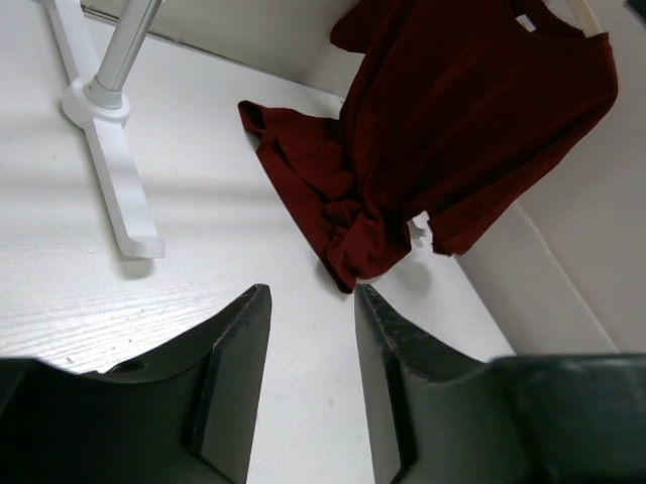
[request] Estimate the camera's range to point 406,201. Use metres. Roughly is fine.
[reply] 0.65 metres
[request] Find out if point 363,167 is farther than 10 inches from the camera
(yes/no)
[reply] yes
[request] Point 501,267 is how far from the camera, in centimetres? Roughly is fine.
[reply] 79 centimetres
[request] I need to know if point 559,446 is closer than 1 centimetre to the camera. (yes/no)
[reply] no
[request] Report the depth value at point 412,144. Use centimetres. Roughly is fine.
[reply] 62 centimetres
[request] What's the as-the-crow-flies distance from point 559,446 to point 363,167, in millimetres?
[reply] 638 millimetres
